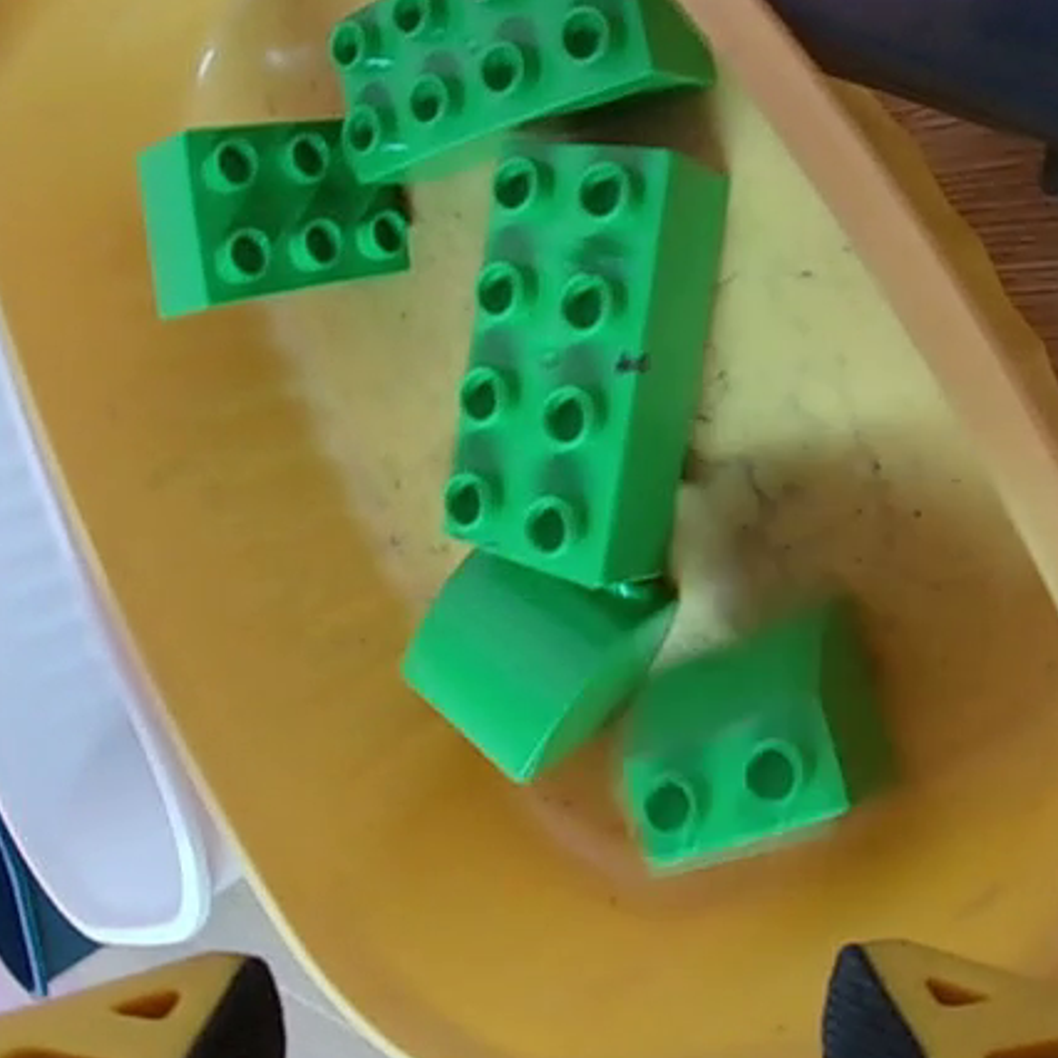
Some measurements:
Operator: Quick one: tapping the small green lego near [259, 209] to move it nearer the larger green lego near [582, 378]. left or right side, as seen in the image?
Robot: Left
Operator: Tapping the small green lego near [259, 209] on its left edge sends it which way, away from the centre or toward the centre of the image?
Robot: Toward the centre
